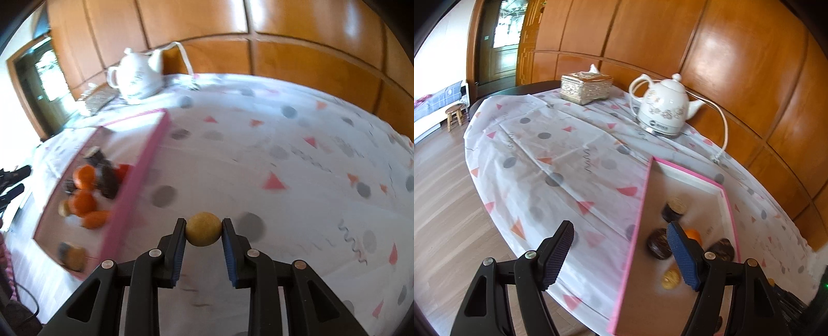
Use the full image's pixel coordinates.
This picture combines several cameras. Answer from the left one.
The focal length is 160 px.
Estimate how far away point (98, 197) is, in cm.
19.2
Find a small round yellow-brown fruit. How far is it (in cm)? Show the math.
Position in the image: (204, 228)
Opposite edges: (185, 229), (221, 229)
Span in pixels = 221 - 185 = 36 px
True span ≈ 2.5 cm
Depth = focal length × true span / span in pixels = 160 × 2.5 / 36 = 11.1 cm
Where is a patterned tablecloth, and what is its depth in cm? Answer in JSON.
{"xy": [284, 165], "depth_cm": 18.7}
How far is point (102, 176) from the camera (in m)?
0.162
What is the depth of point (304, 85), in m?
0.300
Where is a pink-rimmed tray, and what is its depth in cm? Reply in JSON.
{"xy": [145, 165], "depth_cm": 20.3}
